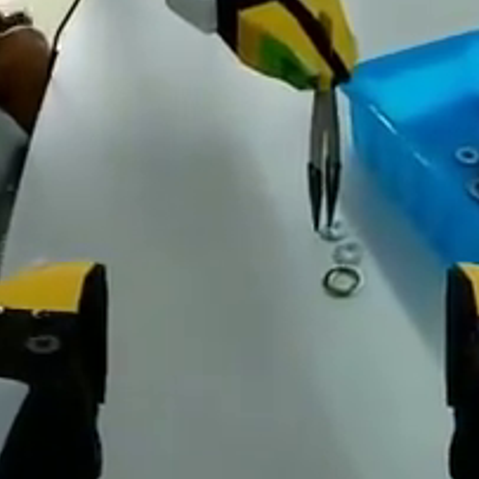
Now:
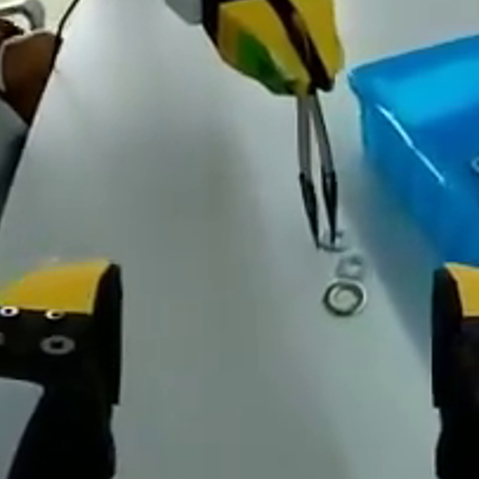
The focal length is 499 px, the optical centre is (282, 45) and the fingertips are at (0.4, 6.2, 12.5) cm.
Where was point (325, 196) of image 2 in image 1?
[328, 186]
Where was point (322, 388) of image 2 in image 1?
[323, 365]
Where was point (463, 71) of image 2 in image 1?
[445, 70]
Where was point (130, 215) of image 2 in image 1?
[132, 217]
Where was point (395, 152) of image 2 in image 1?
[383, 146]
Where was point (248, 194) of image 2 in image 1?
[248, 189]
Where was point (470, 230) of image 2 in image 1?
[457, 215]
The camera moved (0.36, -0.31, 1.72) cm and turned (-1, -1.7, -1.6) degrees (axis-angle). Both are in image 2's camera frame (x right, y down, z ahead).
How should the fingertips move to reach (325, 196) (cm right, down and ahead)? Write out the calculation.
Same point in image 1: (328, 186)
Lens distortion: too large to triangulate
Depth by eye ≈ 20.6 cm
Right of the camera ≈ 1.8 cm
Down from the camera ≈ 6.5 cm
From the fingertips = (right, down, depth) - fingertips = (1.8, 6.5, 20.6) - (0.4, 6.2, 12.5) = (1.4, 0.3, 8.1) cm
Would the fingertips close on that exact spot? no
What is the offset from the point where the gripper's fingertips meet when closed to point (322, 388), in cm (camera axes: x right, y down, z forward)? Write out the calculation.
Same point in image 1: (323, 365)
Lens distortion: too large to triangulate
Depth by eye ≈ 16.1 cm
Right of the camera ≈ 1.5 cm
Down from the camera ≈ 13.4 cm
From the fingertips = (right, down, depth) - fingertips = (1.5, 13.4, 16.1) - (0.4, 6.2, 12.5) = (1.1, 7.2, 3.6) cm
Would the fingertips close on that exact spot? no
